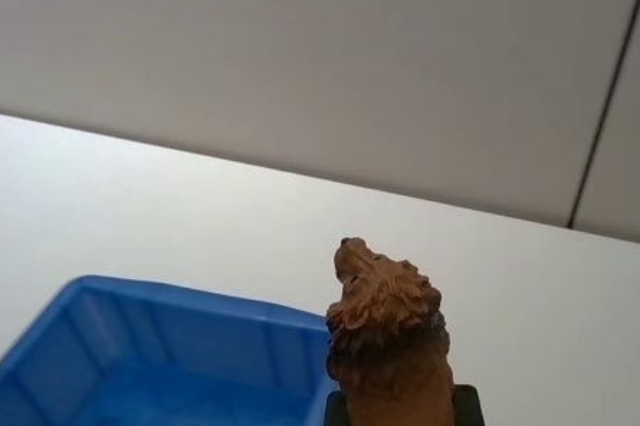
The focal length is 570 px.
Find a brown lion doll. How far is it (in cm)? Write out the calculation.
Location: (390, 337)
Edges: (339, 383), (451, 377)
Apparent size = √((451 − 339)² + (383 − 377)²) = 112 px
True size ≈ 3.1 cm
Depth = focal length × true size ÷ apparent size = 570 × 3.1 ÷ 112 = 15.8 cm
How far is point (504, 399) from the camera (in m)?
0.370
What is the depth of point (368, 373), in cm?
15.0
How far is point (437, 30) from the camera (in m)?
0.428
